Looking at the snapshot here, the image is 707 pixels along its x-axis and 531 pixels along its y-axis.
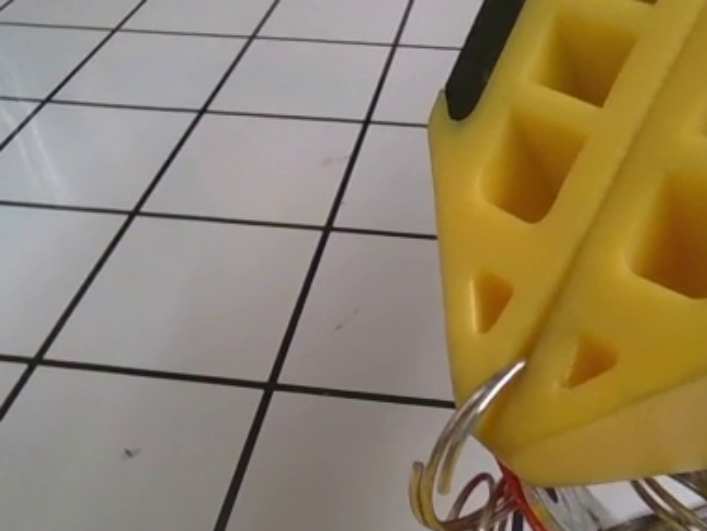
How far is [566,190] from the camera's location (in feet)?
0.241

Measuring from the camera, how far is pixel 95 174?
417 millimetres

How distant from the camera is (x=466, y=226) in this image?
8.2cm

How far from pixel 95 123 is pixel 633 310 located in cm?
43.8

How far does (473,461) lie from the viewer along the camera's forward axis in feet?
0.854

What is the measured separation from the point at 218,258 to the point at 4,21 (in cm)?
33.4

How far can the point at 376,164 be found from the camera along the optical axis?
0.407 metres

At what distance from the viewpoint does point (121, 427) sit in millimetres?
285

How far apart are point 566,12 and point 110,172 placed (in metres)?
0.372

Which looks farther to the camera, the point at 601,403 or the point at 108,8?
the point at 108,8

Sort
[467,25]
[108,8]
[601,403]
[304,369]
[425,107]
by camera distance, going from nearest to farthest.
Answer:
[601,403] → [304,369] → [425,107] → [467,25] → [108,8]

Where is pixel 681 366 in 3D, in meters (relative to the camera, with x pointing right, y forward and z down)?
(0.029, 0.062, 0.009)

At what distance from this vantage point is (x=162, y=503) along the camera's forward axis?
0.848ft

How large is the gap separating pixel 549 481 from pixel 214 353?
24.5 centimetres

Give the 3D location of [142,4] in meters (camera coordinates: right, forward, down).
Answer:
(-0.155, 0.584, -0.193)

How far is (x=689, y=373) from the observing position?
0.061m

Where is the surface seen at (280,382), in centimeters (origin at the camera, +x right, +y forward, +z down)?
(-2.9, 29.6, 4.7)

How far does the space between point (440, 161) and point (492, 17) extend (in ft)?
0.057

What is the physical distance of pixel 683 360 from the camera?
6.2cm

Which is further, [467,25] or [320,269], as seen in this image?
[467,25]

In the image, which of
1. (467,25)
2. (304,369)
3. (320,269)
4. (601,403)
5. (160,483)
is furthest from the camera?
(467,25)

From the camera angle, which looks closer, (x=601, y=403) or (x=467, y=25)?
(x=601, y=403)

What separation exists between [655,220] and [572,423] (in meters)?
0.021
